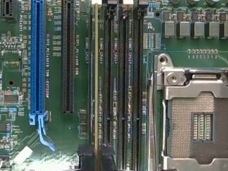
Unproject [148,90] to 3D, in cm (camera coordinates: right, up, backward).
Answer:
(2.4, -0.3, -20.5)

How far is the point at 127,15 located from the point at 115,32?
0.01 metres

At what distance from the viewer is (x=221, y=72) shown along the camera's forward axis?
0.21 meters

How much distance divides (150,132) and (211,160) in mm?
48

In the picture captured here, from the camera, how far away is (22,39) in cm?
19.0

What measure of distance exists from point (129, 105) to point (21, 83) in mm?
77

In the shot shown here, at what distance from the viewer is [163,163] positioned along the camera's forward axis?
0.686 feet

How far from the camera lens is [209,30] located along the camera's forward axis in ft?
0.67

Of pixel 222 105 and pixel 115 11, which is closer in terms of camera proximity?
pixel 115 11

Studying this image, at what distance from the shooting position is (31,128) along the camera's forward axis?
19.7 cm

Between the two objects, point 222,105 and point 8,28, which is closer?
point 8,28

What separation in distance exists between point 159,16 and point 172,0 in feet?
0.05

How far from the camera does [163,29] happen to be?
0.664 ft

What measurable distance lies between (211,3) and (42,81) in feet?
0.42

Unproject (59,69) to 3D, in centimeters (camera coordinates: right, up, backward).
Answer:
(-3.8, 1.1, -19.5)

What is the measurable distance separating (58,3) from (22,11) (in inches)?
1.01

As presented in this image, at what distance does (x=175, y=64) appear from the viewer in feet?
0.68

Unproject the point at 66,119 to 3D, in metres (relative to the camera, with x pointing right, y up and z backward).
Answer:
(-0.034, -0.024, -0.200)

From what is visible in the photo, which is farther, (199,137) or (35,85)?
(199,137)

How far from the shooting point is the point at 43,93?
0.620ft

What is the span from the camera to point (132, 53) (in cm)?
20.1
